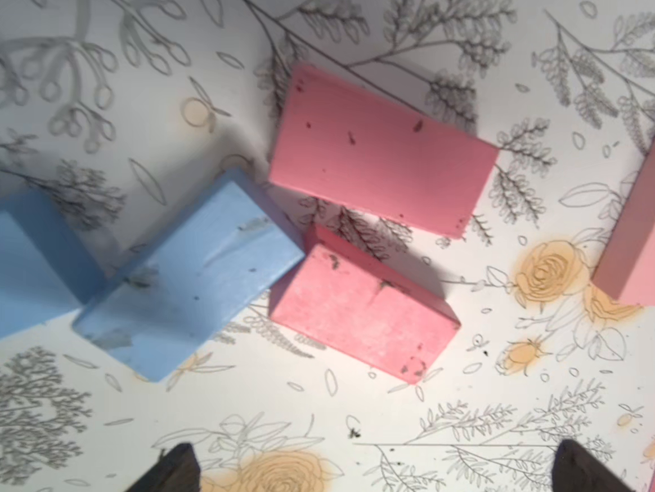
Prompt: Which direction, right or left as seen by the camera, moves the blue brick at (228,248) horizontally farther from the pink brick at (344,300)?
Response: Left.

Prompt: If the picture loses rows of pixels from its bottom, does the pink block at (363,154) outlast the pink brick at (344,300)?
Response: Yes.

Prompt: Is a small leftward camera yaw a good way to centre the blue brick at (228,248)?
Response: Yes.

